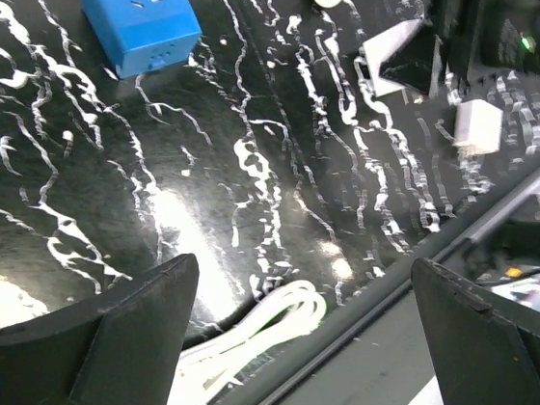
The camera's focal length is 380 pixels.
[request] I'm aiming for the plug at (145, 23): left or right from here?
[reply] left
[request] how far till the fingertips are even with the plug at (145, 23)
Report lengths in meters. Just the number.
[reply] 0.180
